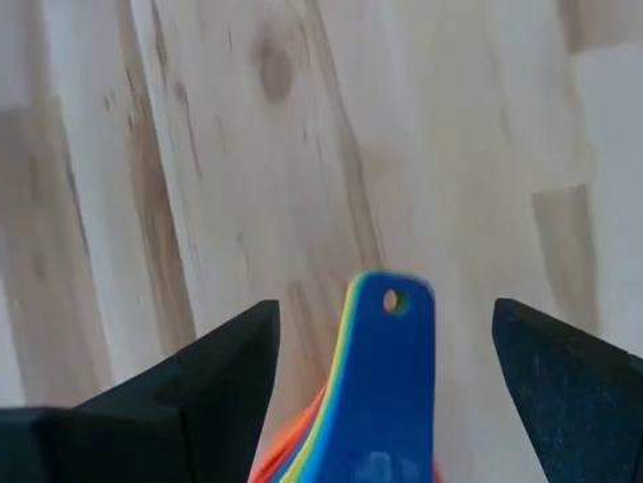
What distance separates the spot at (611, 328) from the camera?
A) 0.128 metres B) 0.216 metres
B
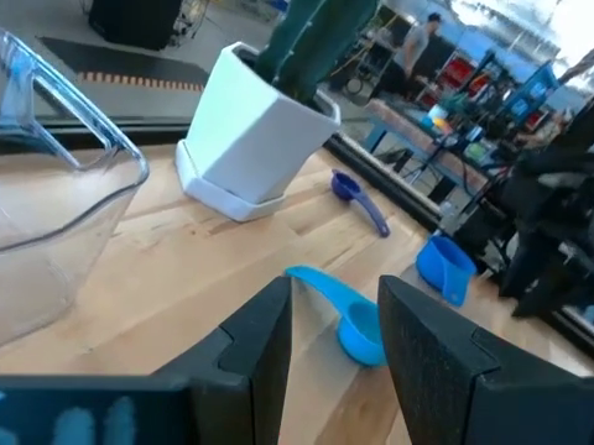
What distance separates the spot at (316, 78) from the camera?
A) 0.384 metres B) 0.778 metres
A
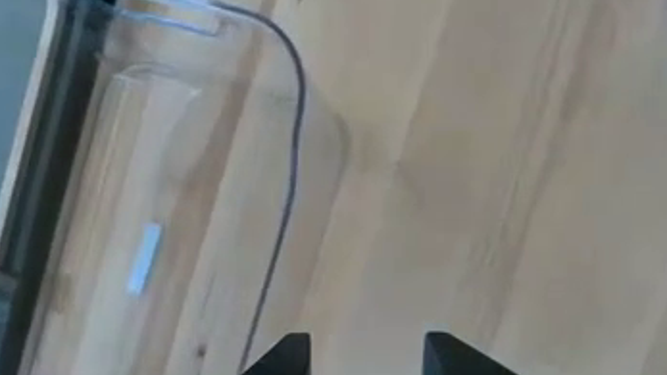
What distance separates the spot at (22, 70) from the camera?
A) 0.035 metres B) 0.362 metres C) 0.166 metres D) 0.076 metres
B
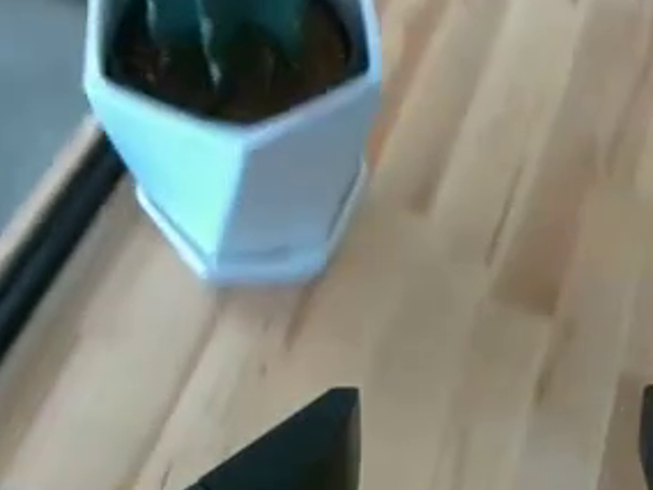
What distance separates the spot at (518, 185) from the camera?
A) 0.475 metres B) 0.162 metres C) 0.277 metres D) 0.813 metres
A
